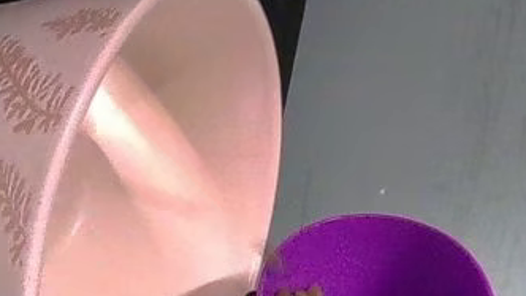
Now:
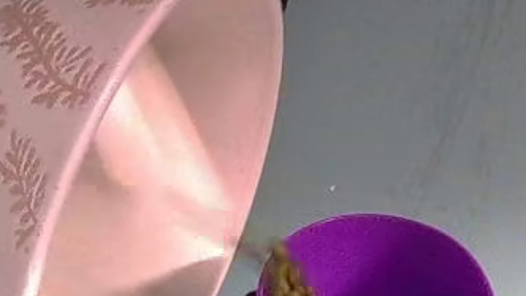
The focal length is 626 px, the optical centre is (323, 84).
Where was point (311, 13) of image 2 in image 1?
[336, 22]
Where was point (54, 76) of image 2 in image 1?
[31, 105]
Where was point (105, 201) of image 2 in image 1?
[131, 224]
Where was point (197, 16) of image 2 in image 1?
[184, 36]
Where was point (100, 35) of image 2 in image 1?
[68, 62]
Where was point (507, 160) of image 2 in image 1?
out of view
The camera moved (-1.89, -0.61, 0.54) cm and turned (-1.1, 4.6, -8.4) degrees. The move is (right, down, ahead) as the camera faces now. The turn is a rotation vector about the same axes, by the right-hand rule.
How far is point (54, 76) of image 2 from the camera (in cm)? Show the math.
Same point in image 1: (31, 105)
Lens distortion: small
With the camera's turn undone = (31, 105) rotated by (1.1, -4.6, 8.4) degrees = (-32, 45)
Parallax in x = -32 - 54 = -86 px
Pixels from centre = -32 - 323 = -355 px
Depth = (focal length * move right - pixels from centre * move ahead) / parallax = (626 * (-1.89) - (-355) * 0.54) / (-86) = (-1183.14 - (-191.7)) / (-86) = -991.44 / (-86) = 11.5 cm
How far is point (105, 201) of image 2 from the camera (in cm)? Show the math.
Same point in image 1: (131, 224)
Lens distortion: small
With the camera's turn undone = (131, 224) rotated by (1.1, -4.6, 8.4) degrees = (57, 181)
Parallax in x = 57 - 105 = -48 px
Pixels from centre = 57 - 323 = -266 px
Depth = (focal length * move right - pixels from centre * move ahead) / parallax = (626 * (-1.89) - (-266) * 0.54) / (-48) = (-1183.14 - (-143.64)) / (-48) = -1039.5 / (-48) = 21.7 cm
